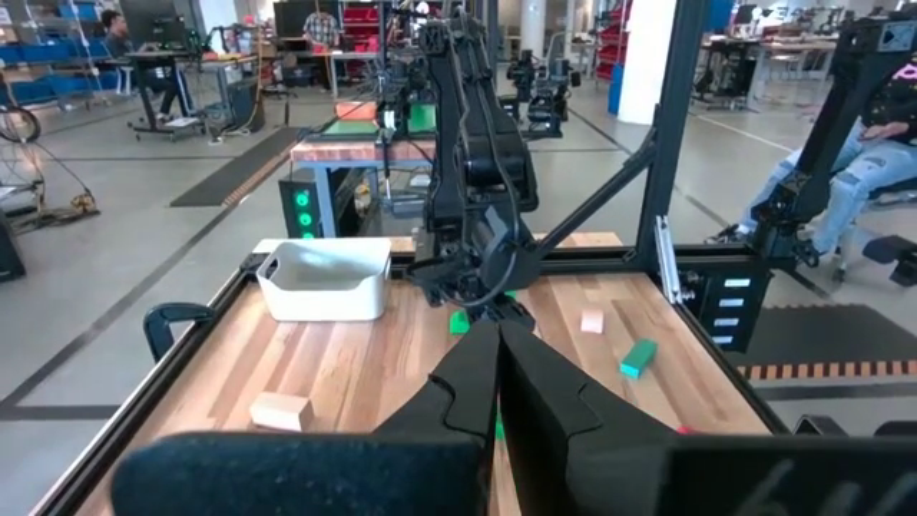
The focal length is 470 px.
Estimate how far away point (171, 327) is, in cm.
71.5
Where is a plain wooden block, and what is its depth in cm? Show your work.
Position in the image: (281, 410)
Opposite edges: (250, 407), (312, 416)
Size in pixels = √((312 − 250)² + (416 − 407)²) = 63 px
True size ≈ 7.2 cm
Distance = focal length × true size ÷ size in pixels = 470 × 7.2 ÷ 63 = 53.7 cm
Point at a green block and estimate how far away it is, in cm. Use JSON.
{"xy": [638, 359], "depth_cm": 61.9}
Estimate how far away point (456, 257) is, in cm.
55.1
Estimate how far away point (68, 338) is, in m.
2.097
